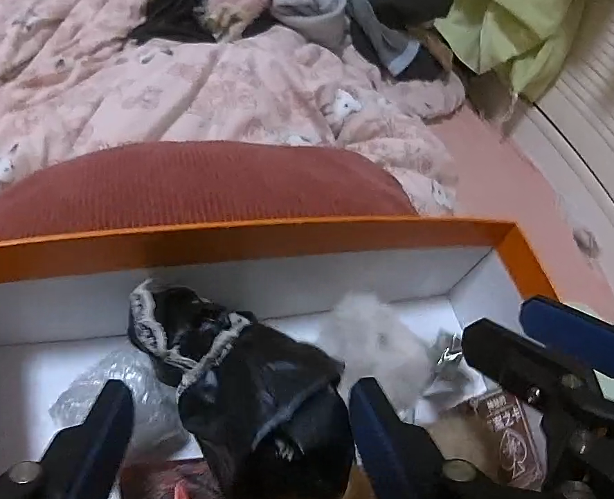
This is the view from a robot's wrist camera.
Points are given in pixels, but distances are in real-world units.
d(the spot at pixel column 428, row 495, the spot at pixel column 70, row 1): 87.5 cm.
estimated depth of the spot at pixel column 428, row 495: 7.0 cm.
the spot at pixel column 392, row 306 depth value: 21.8 cm.
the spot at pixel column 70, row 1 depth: 61.1 cm.
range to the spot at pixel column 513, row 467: 16.2 cm.
